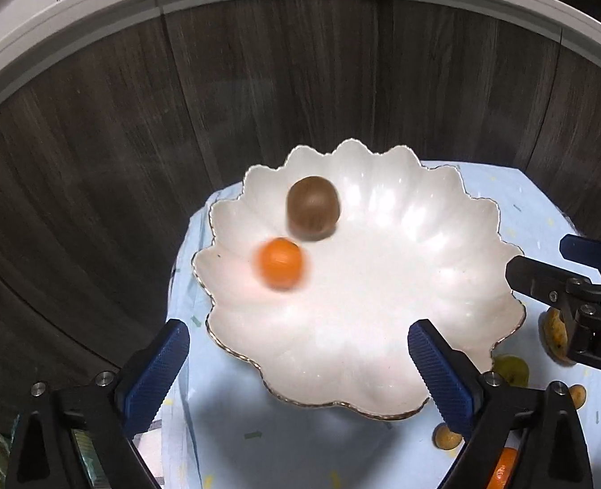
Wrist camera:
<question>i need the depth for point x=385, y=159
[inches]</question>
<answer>Around 11.7 in</answer>
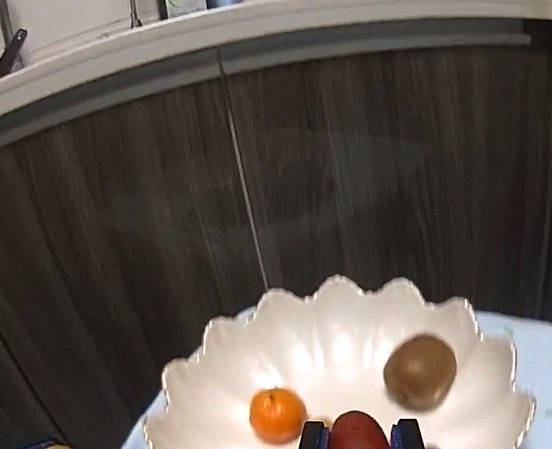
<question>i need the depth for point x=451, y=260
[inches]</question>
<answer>Around 25.8 in</answer>
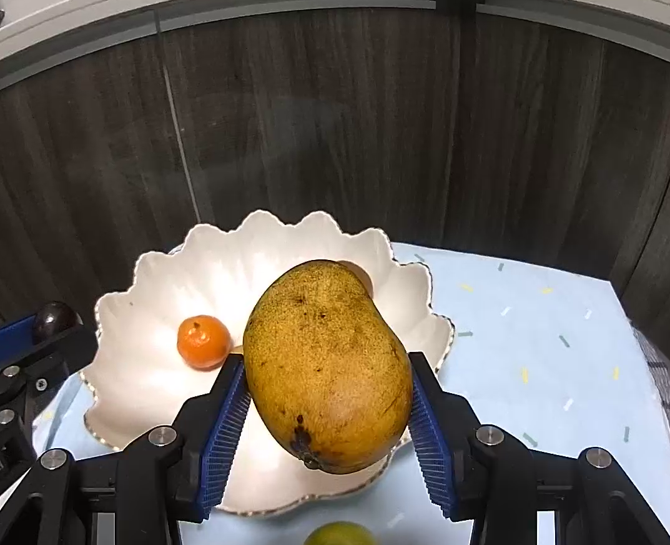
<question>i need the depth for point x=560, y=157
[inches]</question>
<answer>Around 16.6 in</answer>
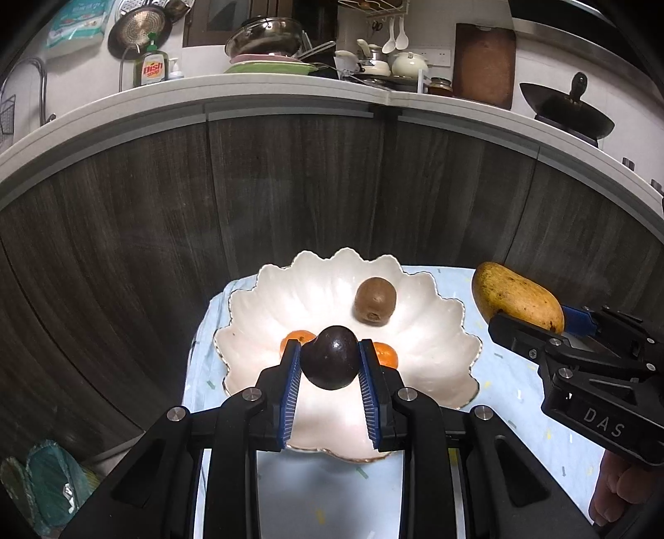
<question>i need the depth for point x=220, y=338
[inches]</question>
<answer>Around 9.1 in</answer>
